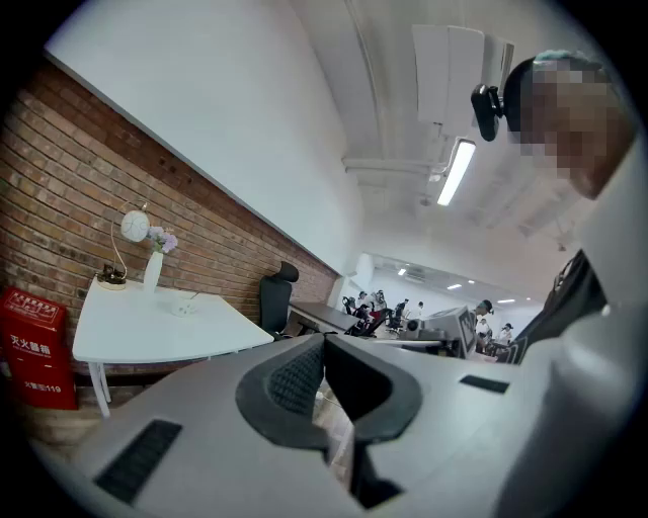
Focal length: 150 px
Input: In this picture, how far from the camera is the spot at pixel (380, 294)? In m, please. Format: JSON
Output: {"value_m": 4.077}
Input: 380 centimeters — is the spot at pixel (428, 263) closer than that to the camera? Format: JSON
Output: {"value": true}
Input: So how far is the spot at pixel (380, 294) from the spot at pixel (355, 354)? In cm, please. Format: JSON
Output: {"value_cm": 439.9}
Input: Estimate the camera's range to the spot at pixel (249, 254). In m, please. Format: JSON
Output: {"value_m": 1.206}
